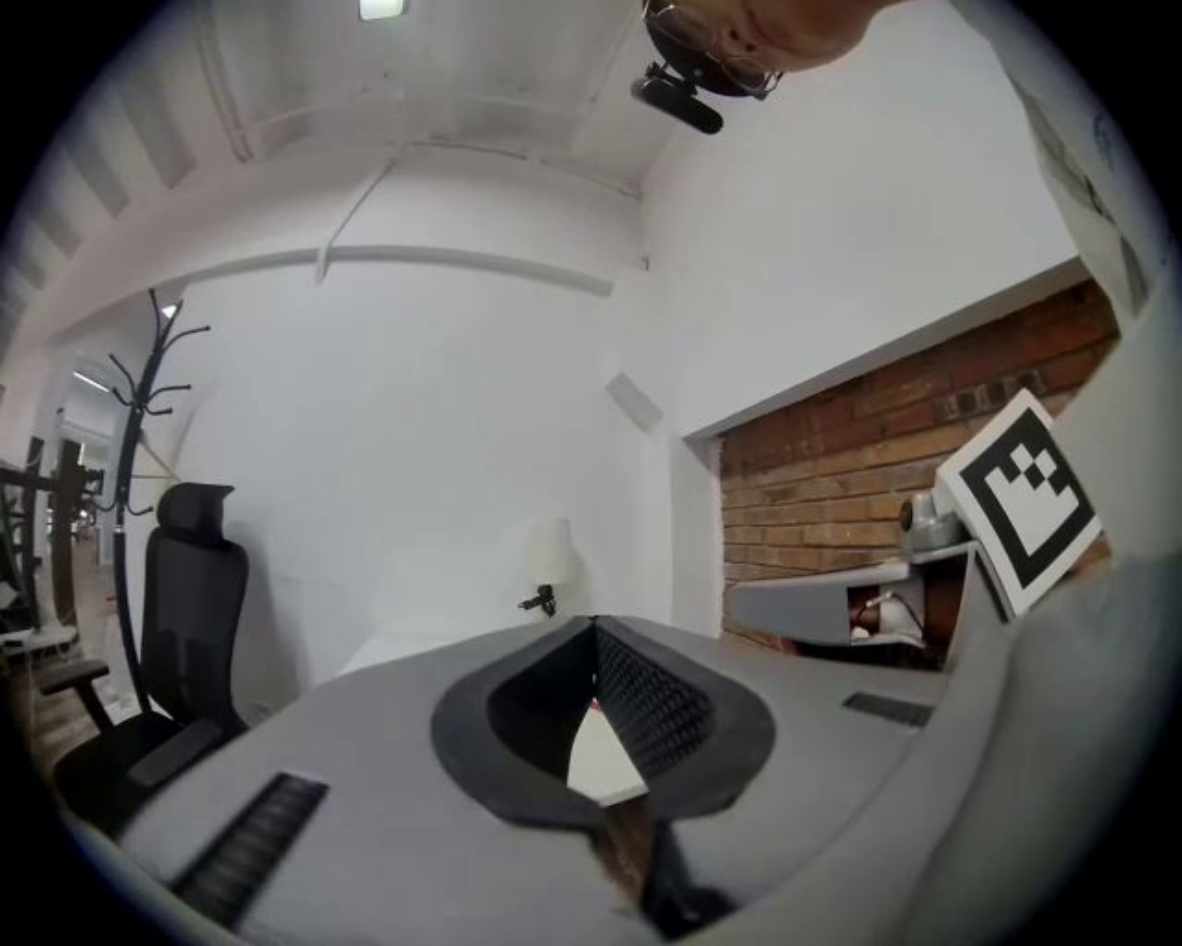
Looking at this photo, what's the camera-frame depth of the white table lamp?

I'd say 28.9 inches.

